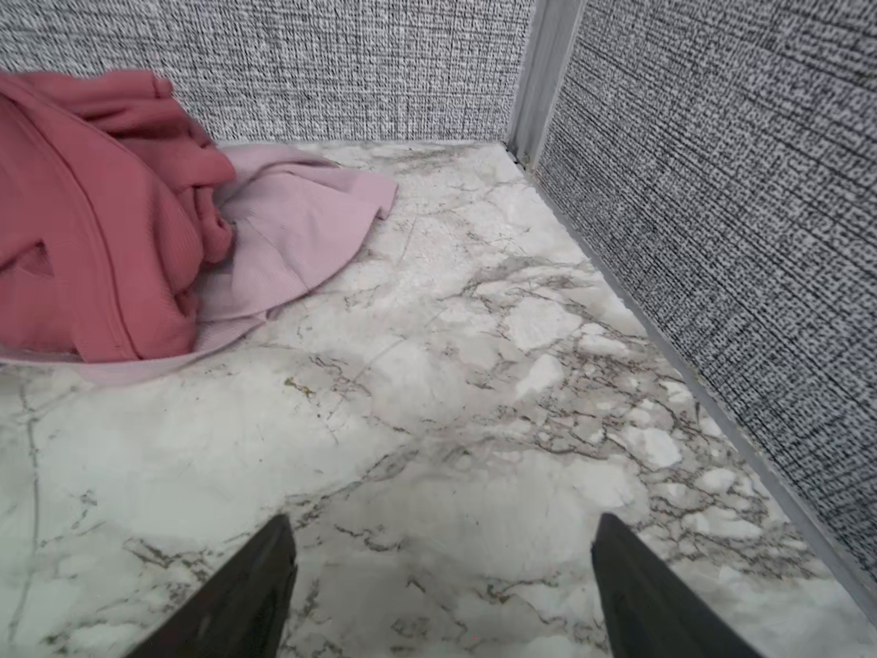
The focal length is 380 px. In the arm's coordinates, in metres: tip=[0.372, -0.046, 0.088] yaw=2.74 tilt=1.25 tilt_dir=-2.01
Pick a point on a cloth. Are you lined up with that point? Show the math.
Cloth: pixel (78, 229)
Going straight down, the gripper lands at: (423, 605)
Gap right in the picture ≈ -0.158 m
Gap up in the picture ≈ 0.111 m
Picture right, in the arm's axes = (cos(yaw), sin(yaw)) = (cos(2.74), sin(2.74)) = (-0.920, 0.391)
Picture up, in the arm's axes = (-sin(yaw), cos(yaw)) = (-0.391, -0.920)
Move = gap right * picture right + gap up * picture up = -0.158 * (-0.920, 0.391) + 0.111 * (-0.391, -0.920) = (0.102, -0.164) m
Goal = tip + move = (0.372, -0.046) + (0.102, -0.164) = (0.474, -0.210) m
Length of the move = sqrt(0.102^2 + (-0.164)^2) = 0.193 m
Lined up (within 0.02 m)? 0.193 >= 0.02, so no
